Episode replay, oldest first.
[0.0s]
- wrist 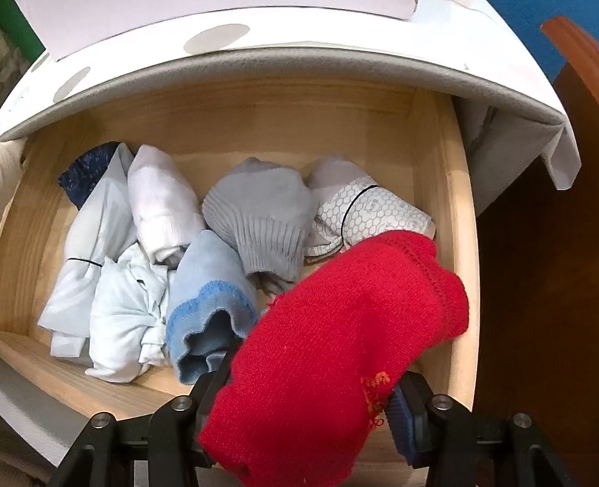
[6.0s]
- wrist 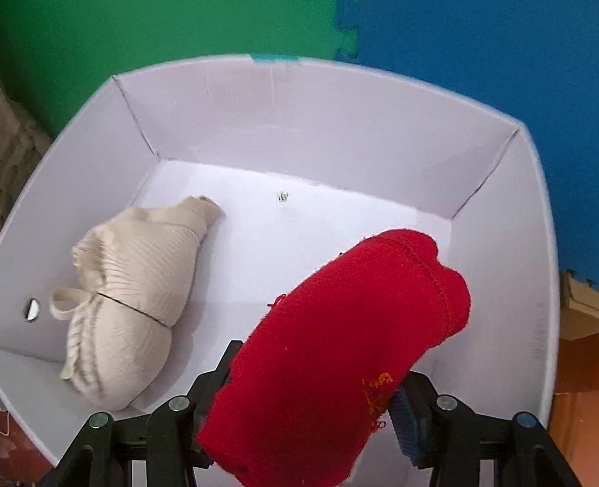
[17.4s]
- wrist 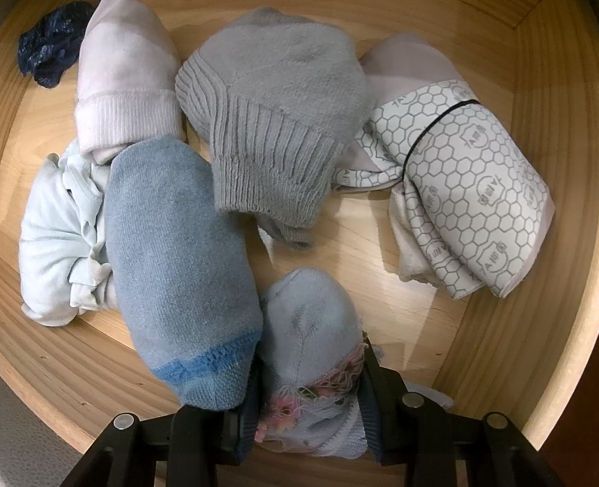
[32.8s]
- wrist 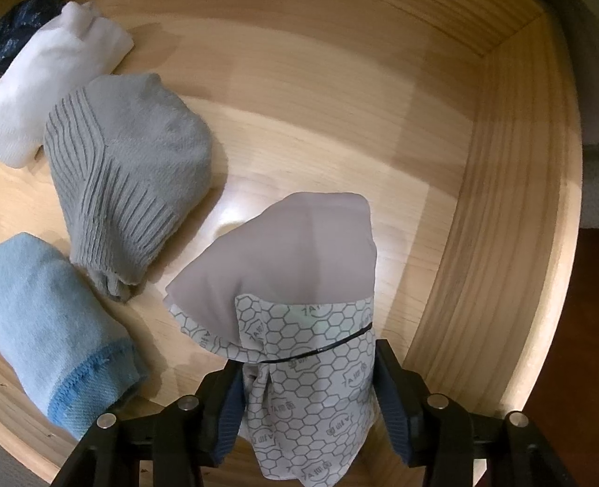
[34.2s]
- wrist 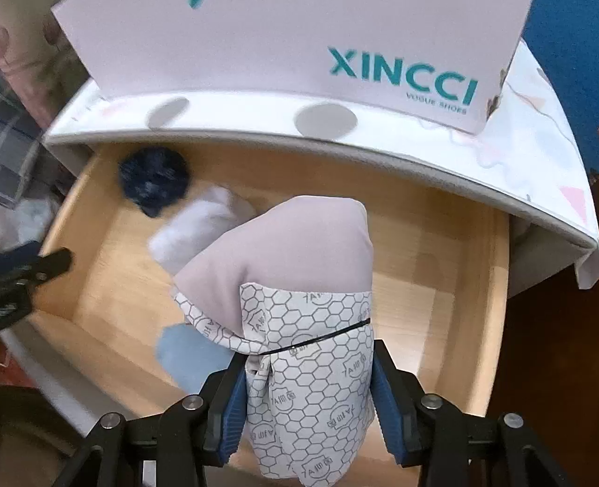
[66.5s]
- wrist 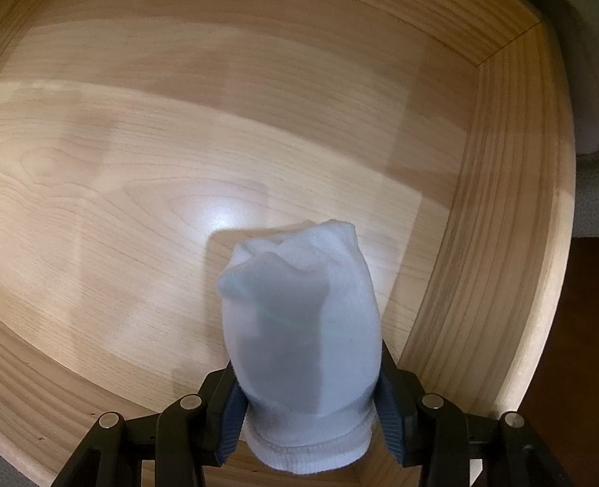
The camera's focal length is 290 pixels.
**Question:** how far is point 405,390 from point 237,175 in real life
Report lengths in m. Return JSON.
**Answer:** {"value_m": 0.124}

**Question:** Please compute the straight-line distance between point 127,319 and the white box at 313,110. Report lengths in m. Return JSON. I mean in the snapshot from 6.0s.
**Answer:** {"value_m": 0.181}

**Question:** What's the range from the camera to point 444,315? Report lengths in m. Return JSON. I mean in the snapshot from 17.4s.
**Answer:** {"value_m": 0.154}

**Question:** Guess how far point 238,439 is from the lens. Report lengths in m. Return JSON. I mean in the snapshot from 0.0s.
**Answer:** {"value_m": 0.058}

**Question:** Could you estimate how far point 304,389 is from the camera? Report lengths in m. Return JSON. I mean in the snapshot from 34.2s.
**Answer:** {"value_m": 0.085}

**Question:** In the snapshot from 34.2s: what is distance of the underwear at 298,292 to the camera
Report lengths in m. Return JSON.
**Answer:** {"value_m": 0.088}

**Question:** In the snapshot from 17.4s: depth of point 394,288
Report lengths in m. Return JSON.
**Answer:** {"value_m": 0.155}

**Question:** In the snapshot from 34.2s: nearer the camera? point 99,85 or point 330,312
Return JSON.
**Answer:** {"value": "point 330,312"}

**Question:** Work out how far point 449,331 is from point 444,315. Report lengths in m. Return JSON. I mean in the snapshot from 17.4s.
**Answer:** {"value_m": 0.012}

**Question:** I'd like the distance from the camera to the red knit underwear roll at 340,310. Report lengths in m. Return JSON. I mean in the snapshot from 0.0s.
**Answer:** {"value_m": 0.079}

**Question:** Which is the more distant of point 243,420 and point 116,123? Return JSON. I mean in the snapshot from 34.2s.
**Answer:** {"value": "point 116,123"}

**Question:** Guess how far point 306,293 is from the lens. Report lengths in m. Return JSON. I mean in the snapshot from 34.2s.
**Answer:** {"value_m": 0.088}

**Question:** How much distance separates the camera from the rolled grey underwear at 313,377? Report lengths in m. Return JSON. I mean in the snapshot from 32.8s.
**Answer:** {"value_m": 0.079}

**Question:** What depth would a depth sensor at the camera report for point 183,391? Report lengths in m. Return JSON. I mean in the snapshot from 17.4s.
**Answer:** {"value_m": 0.064}

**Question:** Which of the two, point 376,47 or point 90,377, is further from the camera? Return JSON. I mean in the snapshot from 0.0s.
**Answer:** {"value": "point 90,377"}

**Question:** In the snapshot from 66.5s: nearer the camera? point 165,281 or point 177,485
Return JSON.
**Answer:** {"value": "point 177,485"}

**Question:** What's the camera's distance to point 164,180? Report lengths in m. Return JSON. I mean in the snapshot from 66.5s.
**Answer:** {"value_m": 0.138}

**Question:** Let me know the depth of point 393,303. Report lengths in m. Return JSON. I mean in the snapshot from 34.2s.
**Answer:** {"value_m": 0.239}

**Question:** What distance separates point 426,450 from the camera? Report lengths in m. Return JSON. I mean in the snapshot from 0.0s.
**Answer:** {"value_m": 0.055}

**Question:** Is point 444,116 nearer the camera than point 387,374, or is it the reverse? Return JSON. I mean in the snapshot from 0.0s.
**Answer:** {"value": "point 387,374"}

